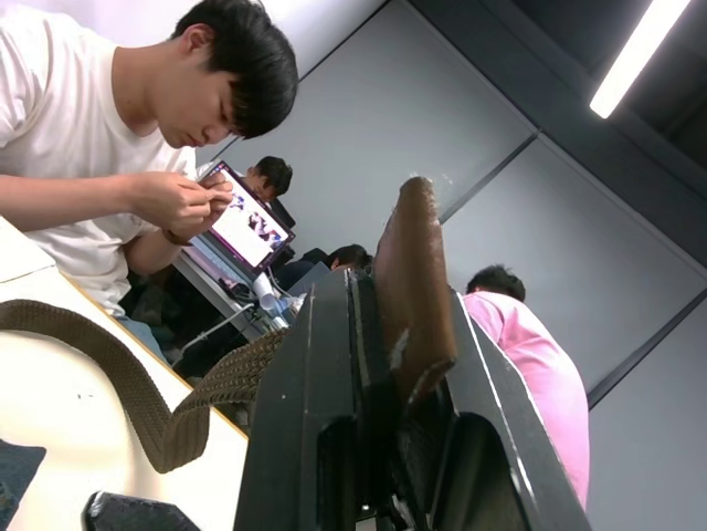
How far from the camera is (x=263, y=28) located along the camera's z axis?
0.631 metres

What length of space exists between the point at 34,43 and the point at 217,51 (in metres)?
0.243

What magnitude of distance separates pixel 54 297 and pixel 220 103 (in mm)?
396

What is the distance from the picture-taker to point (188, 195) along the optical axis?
0.652m

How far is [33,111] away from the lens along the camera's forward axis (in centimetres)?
60.2

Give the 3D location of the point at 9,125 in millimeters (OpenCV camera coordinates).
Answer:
(-464, -186, 577)

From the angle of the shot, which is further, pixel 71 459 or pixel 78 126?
pixel 78 126

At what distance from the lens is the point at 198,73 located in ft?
2.106

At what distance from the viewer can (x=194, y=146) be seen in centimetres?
72.9

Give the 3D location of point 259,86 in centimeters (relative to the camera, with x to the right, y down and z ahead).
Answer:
(-14.0, -26.1, 63.8)

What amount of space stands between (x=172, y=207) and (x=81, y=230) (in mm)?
271

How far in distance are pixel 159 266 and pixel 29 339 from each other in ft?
2.137

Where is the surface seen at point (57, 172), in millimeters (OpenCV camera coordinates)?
(-458, -142, 664)

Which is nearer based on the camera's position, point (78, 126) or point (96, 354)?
point (96, 354)

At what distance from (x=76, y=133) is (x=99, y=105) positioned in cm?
5.6

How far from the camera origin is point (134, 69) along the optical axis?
2.206 ft

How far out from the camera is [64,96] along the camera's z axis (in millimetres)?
627

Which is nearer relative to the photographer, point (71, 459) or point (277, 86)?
point (71, 459)

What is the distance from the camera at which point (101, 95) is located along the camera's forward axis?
0.664 meters

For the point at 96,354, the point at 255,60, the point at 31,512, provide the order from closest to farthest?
the point at 31,512, the point at 96,354, the point at 255,60

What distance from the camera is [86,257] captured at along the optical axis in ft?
2.682

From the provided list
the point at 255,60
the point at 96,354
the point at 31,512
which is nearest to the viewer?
the point at 31,512

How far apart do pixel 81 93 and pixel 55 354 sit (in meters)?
0.495
